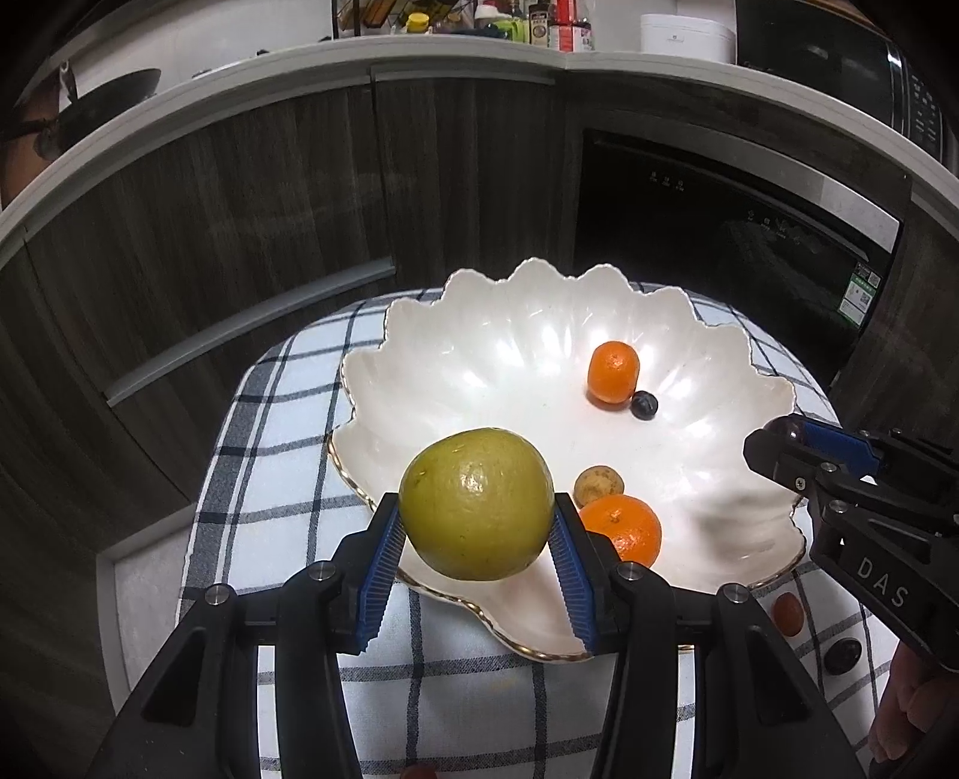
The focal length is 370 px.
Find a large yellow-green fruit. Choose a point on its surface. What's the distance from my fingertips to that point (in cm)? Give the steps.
Where the fingertips would meet: pixel (475, 503), depth: about 13.1 cm
Large yellow-green fruit: pixel (478, 493), depth: about 9.3 cm
Forward = object depth - fingertip depth = 9.3 - 13.1 = -3.8 cm
Right of the fingertips: about 0.1 cm
Down from the fingertips: about -1.3 cm
Straight-line distance = sqrt(forward^2 + right^2 + down^2) = sqrt((-3.8)^2 + 0.1^2 + (-1.3)^2) = 4.0 cm
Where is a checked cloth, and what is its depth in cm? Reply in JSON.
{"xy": [437, 693], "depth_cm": 13.9}
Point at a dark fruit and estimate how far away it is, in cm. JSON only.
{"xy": [644, 404], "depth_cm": 24.5}
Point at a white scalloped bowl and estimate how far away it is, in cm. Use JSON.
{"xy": [497, 353], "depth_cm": 28.4}
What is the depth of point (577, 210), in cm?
68.8
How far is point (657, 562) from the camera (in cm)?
17.3
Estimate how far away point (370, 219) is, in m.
0.526
